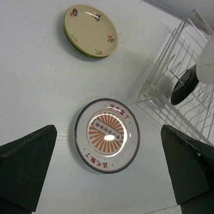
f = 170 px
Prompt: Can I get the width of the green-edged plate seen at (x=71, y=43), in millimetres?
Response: 149 millimetres

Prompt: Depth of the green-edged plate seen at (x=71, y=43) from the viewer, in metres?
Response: 0.412 metres

